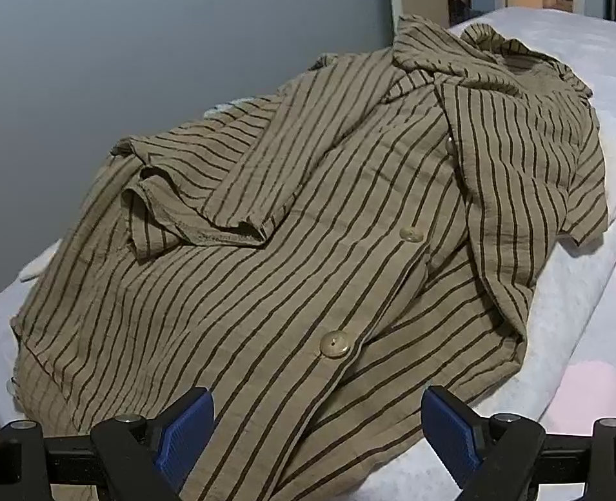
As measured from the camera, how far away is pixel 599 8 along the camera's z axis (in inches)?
72.36

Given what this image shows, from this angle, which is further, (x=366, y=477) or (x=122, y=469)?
(x=366, y=477)

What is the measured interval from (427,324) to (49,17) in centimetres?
138.0

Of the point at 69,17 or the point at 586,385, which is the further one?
the point at 69,17

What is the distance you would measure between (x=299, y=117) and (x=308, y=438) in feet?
0.52

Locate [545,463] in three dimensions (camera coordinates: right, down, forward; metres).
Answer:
(0.051, 0.045, 0.086)

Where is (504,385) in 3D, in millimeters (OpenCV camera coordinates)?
(91, 62, 203)

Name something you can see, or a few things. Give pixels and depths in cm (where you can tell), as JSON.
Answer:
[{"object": "grey wall", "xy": [60, 12], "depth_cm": 112.8}, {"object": "white garment", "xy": [563, 303]}]

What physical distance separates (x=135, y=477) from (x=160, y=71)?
1648 mm

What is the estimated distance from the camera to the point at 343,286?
196 millimetres

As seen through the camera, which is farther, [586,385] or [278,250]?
[586,385]

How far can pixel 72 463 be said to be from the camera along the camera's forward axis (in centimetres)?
8.8

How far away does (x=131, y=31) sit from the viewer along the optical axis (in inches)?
53.85

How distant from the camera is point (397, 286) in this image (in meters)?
0.20

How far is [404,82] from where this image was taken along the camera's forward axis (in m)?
0.25

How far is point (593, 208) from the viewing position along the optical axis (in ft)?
0.78

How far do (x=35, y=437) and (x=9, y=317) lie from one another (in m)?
0.33

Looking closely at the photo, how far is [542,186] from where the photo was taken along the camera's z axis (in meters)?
0.23
